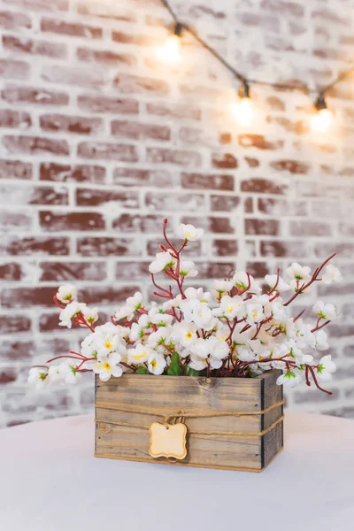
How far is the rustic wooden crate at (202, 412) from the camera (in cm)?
87.2
